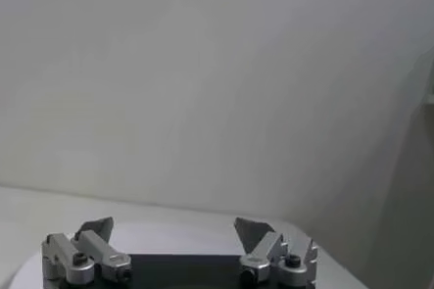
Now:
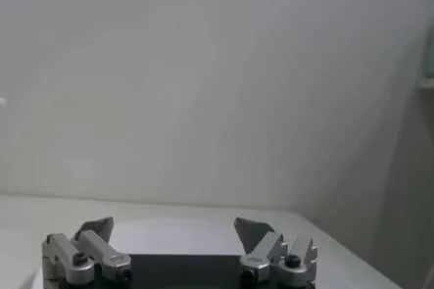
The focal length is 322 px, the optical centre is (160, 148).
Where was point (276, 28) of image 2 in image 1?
[283, 33]
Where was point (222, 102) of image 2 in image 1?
[223, 105]
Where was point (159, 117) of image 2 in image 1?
[157, 116]
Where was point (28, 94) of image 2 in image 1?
[25, 85]
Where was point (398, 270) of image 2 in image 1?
[391, 288]
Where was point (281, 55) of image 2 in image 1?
[286, 61]
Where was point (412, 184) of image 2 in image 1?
[412, 201]
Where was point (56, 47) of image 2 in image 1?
[56, 39]
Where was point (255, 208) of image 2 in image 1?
[249, 215]
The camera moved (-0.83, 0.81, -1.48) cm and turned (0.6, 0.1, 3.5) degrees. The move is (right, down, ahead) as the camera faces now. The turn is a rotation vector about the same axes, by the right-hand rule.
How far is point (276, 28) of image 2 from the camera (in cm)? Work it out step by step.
Match in image 1: (283, 33)
Lens distortion: small
Without the rotation = (283, 33) rotated by (-0.6, -0.1, -3.5) degrees = (275, 30)
Parallax in y = 30 - 28 = 2 px, too small to triangulate
Depth ≈ 59.6 cm
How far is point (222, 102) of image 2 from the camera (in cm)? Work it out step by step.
Match in image 1: (223, 105)
Lens distortion: small
Without the rotation = (223, 105) rotated by (-0.6, -0.1, -3.5) degrees = (220, 105)
Parallax in y = 105 - 102 = 3 px, too small to triangulate
Depth ≈ 61.7 cm
